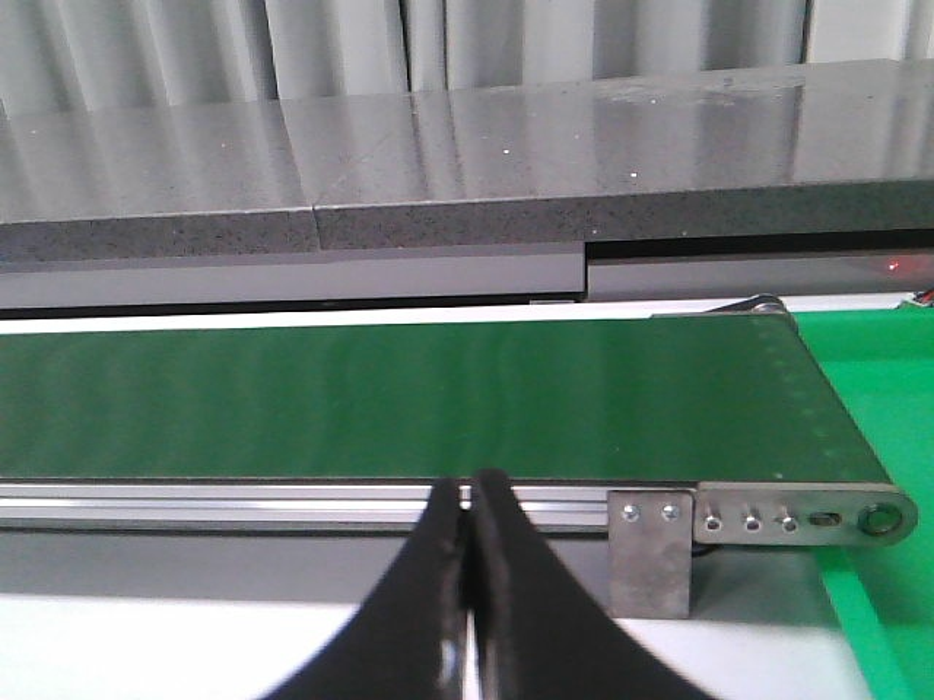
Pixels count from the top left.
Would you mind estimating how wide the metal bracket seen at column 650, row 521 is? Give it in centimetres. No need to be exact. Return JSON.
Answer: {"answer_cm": 3}
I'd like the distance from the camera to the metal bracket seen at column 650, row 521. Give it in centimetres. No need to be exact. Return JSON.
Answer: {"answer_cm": 29}
